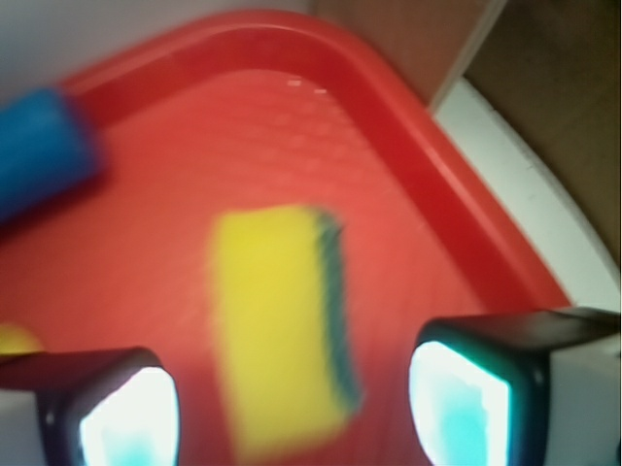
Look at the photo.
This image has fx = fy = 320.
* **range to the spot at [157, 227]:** 4.5 inches
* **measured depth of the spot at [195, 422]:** 3.8 inches
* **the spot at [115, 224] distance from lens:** 4.5 inches
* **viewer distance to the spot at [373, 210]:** 4.7 inches
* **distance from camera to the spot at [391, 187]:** 4.9 inches
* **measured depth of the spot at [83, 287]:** 4.2 inches
